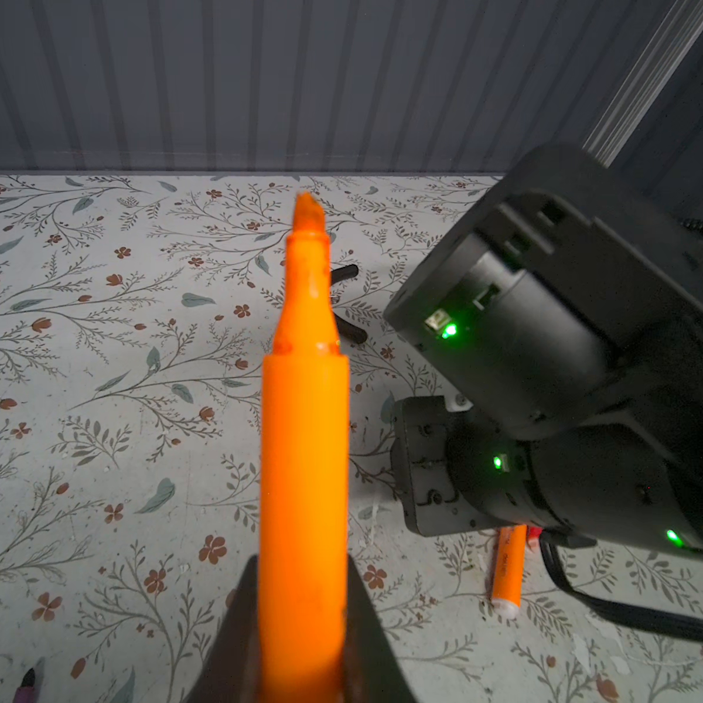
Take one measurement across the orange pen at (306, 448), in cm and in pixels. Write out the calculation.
Real size ≈ 1.5 cm
Edges: (262, 447), (348, 449)
Apparent size = √((348 - 262)² + (449 - 447)²) = 86 px
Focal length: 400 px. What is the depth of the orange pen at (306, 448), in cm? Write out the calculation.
Distance from the camera = focal length · real size / apparent size = 400 · 1.5 / 86 = 7.0 cm
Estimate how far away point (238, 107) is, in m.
0.515
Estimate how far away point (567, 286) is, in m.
0.103
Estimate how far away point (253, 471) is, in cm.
28.5
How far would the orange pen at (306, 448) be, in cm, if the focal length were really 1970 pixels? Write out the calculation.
Distance from the camera = focal length · real size / apparent size = 1970 · 1.5 / 86 = 34.4 cm
